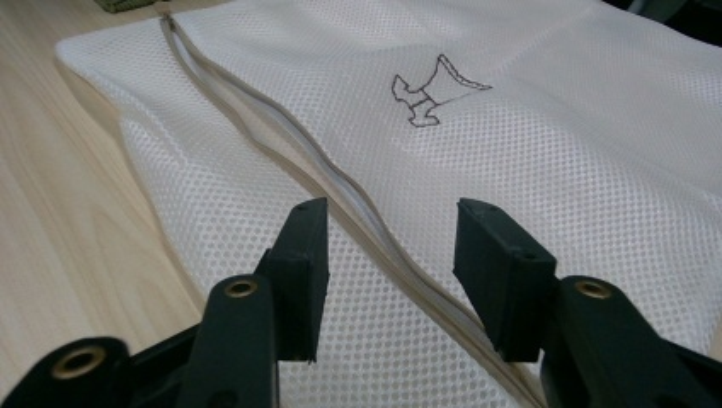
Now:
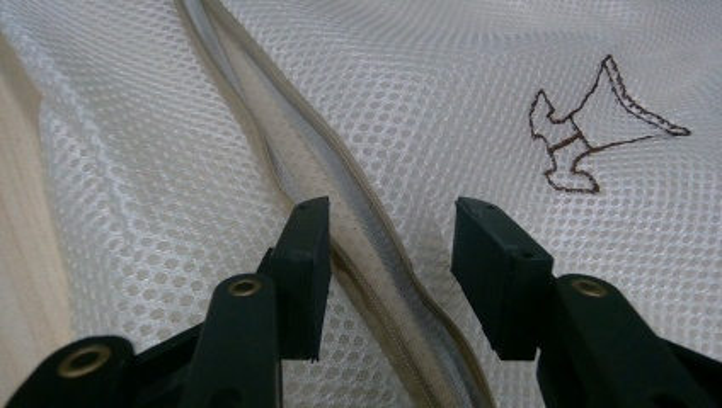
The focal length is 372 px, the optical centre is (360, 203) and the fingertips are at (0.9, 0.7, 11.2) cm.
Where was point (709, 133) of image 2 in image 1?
[506, 88]
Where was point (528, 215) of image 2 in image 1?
[399, 139]
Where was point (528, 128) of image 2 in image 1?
[392, 95]
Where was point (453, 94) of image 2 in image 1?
[346, 85]
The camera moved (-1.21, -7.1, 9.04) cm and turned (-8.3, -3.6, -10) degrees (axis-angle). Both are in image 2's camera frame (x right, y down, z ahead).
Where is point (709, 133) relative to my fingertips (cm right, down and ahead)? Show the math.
Match in image 1: (506, 88)
Lens distortion: small
Corrected for the turn = (506, 88) rotated by (8.3, 3.6, 10) degrees = (567, 54)
Shift in x = 567 - 709 = -142 px
Pixels from centre = 567 - 360 = 207 px
Depth = (focal length * move right - pixels from centre * move ahead) / shift = (372 * (-1.21) - 207 * 9.04) / (-142) = (-450.12 - 1871.28) / (-142) = -2321.4 / (-142) = 16.3 cm
Right of the camera = (x - centre x) * depth / focal length = (709 - 360) * 16.3 / 372 = 15.3 cm
Down from the camera = (y - centre y) * depth / focal length = (133 - 203) * 16.3 / 372 = -3.1 cm
From the fingertips = (right, down, depth) - fingertips = (15.3, -3.1, 16.3) - (0.9, 0.7, 11.2) = (14.4, -3.8, 5.1) cm
Would the fingertips close on that exact spot? no
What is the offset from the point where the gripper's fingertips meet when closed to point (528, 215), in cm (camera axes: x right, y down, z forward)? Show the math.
Match in image 1: (399, 139)
Lens distortion: small
Corrected for the turn = (399, 139) rotated by (8.3, 3.6, 10) degrees = (440, 91)
Shift in y = 91 - 215 = -124 px
Pixels from centre = 91 - 203 = -112 px
Depth = (focal length * move down - pixels from centre * move ahead) / shift = (372 * (-7.1) - (-112) * 9.04) / (-124) = (-2641.2 - (-1012.48)) / (-124) = -1628.72 / (-124) = 13.1 cm
Right of the camera = (x - centre x) * depth / focal length = (528 - 360) * 13.1 / 372 = 5.9 cm
Down from the camera = (y - centre y) * depth / focal length = (215 - 203) * 13.1 / 372 = 0.4 cm
From the fingertips = (right, down, depth) - fingertips = (5.9, 0.4, 13.1) - (0.9, 0.7, 11.2) = (5.0, -0.3, 1.9) cm
Would the fingertips close on that exact spot? no
